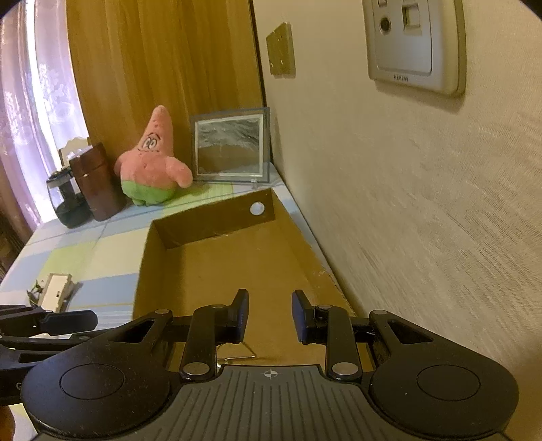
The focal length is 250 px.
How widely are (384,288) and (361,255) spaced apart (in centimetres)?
4.9

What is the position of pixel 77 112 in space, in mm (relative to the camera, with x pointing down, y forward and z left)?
(-757, 1099, 1194)

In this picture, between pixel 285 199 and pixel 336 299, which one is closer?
pixel 336 299

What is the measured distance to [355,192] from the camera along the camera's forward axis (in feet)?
0.763

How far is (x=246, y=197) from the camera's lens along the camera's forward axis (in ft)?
1.386

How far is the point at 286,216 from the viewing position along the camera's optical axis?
0.366 meters

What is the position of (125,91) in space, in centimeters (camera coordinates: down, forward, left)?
(-37.1, 50.3, 37.2)

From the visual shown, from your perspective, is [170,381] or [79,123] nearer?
[170,381]

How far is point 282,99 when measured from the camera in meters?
0.429

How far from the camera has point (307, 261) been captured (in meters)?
0.315

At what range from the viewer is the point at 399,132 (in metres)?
0.140

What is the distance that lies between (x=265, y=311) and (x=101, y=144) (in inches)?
22.87

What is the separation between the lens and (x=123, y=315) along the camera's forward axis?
0.320 metres

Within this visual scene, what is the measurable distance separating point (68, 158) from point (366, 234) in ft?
5.219

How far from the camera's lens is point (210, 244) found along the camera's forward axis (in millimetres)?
423

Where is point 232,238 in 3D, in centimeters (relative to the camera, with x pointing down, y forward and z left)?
(0.7, 42.9, 6.2)

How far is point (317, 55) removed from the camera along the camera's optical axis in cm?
22.4

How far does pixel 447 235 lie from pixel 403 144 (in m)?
0.064

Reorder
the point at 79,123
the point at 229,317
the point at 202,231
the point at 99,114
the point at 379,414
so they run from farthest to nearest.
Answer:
1. the point at 79,123
2. the point at 99,114
3. the point at 202,231
4. the point at 229,317
5. the point at 379,414

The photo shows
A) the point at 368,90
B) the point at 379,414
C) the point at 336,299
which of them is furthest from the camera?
the point at 336,299

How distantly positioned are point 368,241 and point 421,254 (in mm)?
80

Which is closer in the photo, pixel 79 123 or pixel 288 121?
pixel 288 121

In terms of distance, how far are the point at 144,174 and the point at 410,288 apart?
1.819ft
